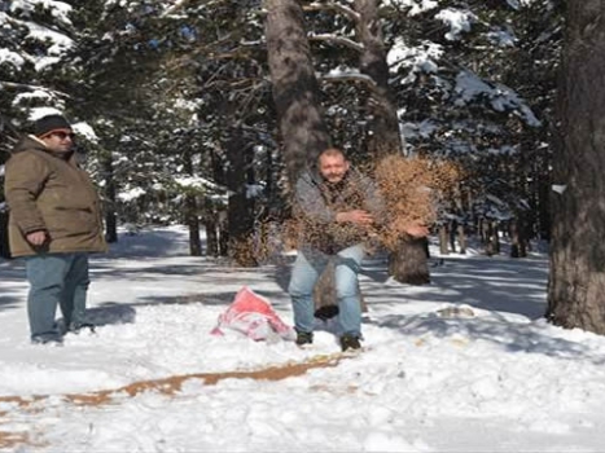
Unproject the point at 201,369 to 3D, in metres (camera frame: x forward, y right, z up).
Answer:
(5.27, -0.70, -1.00)

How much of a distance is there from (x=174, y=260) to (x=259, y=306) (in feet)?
55.1

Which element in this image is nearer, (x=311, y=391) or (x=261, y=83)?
(x=311, y=391)

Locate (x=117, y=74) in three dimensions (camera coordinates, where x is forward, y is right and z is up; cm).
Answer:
(1437, -351, 289)

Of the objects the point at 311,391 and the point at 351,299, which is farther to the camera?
the point at 351,299

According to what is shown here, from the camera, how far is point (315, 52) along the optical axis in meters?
14.2

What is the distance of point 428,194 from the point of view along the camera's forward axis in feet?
26.6

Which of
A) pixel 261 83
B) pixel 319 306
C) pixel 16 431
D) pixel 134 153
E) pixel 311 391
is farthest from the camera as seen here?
pixel 134 153

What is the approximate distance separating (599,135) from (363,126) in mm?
11742

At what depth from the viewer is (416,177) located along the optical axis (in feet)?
27.8

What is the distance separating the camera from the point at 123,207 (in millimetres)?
38063

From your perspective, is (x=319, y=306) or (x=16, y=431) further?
(x=319, y=306)

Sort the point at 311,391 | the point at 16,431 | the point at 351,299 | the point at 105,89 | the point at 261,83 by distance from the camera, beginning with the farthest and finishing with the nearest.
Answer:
the point at 105,89 → the point at 261,83 → the point at 351,299 → the point at 311,391 → the point at 16,431

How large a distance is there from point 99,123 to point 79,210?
47.6 feet

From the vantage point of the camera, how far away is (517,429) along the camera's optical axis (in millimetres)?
3698

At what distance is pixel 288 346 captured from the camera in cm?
611

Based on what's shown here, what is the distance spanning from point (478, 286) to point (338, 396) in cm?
903

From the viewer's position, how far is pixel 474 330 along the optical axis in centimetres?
638

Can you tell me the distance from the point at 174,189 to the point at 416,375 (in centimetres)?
1626

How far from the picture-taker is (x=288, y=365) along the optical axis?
5391 millimetres

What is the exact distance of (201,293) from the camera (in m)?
10.6

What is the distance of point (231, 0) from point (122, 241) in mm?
36410

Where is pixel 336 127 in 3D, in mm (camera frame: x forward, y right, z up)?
(18120, 808, 2375)
